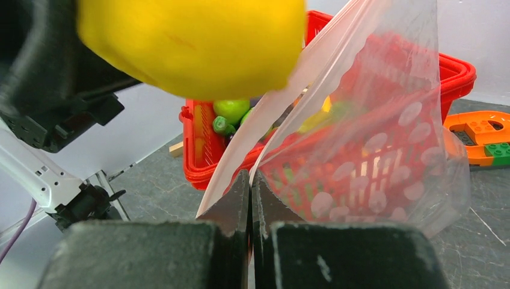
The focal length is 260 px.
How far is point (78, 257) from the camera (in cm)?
3.0
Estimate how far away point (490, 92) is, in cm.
56.5
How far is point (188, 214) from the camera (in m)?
0.549
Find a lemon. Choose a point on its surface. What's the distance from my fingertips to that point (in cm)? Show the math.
Where the fingertips would meet: pixel (250, 174), depth ≈ 15.0 cm
Lemon: pixel (211, 49), depth ≈ 6.3 cm
Ahead = object depth - fingertip depth = 6.3 - 15.0 = -8.7 cm
Right of the fingertips ≈ -0.9 cm
Down from the fingertips ≈ -4.0 cm
Total distance = sqrt(ahead^2 + right^2 + down^2) = sqrt((-8.7)^2 + (-0.9)^2 + (-4.0)^2) = 9.6 cm
